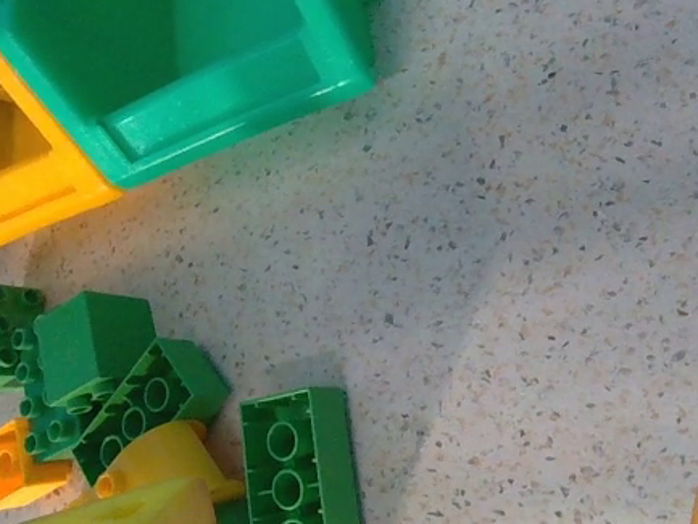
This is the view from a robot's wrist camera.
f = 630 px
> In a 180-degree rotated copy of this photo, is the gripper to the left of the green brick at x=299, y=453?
yes
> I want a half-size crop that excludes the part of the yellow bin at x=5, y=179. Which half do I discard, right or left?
left
